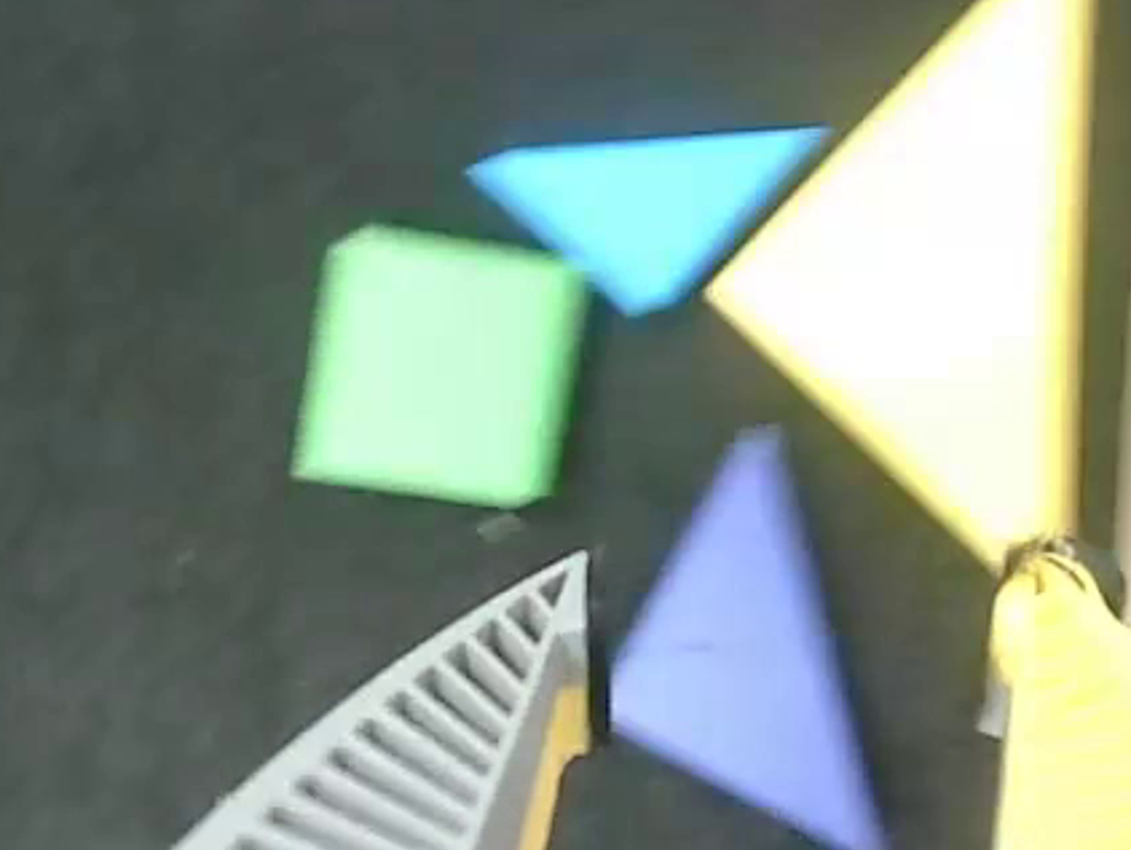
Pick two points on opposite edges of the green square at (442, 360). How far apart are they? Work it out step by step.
Actual span ≈ 3.7 cm
Edge pixels: (421, 495), (462, 241)
Apparent span = √((462 − 421)² + (495 − 241)²) = 257 px
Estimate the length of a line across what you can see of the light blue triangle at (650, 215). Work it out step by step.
Actual span ≈ 2.4 cm
Edge pixels: (645, 141), (657, 307)
Apparent span = √((657 − 645)² + (307 − 141)²) = 166 px
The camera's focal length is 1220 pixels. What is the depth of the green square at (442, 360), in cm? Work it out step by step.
Depth = focal length × actual span ÷ apparent span = 1220 × 3.7 ÷ 257 = 17.6 cm
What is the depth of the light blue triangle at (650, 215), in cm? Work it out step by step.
Depth = focal length × actual span ÷ apparent span = 1220 × 2.4 ÷ 166 = 17.6 cm
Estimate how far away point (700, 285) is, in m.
0.18
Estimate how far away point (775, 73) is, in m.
0.18
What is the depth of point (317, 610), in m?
0.18
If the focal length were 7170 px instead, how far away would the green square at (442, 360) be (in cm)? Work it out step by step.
Depth = focal length × actual span ÷ apparent span = 7170 × 3.7 ÷ 257 = 103.2 cm
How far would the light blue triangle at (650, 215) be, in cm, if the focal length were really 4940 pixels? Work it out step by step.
Depth = focal length × actual span ÷ apparent span = 4940 × 2.4 ÷ 166 = 71.4 cm
